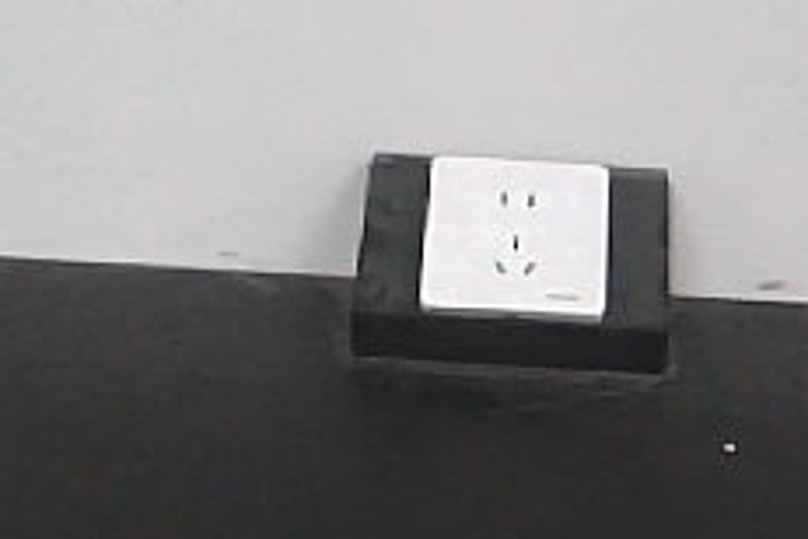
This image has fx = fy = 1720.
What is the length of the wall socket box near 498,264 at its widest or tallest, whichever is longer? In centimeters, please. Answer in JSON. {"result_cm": 14.4}
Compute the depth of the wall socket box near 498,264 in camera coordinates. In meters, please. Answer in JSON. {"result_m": 0.801}
